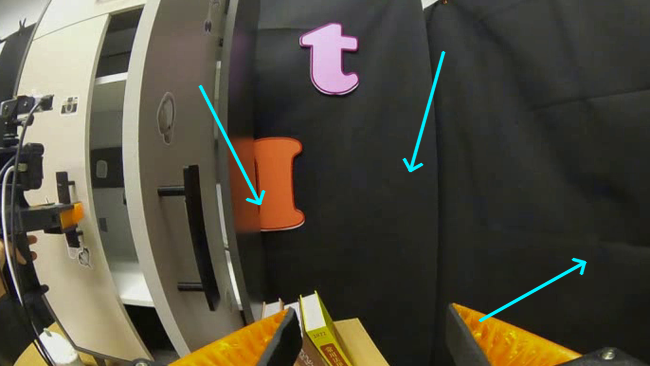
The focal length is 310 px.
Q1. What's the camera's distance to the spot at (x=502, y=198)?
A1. 78.3 cm

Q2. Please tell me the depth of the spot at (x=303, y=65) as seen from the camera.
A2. 94.9 cm

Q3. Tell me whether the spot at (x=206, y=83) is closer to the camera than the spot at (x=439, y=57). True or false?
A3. true

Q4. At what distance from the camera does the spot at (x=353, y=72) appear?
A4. 98.2 cm

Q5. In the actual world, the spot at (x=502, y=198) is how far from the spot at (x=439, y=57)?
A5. 67.3 cm

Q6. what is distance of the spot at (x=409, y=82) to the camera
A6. 100.8 cm

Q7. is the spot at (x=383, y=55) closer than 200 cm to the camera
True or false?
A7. true

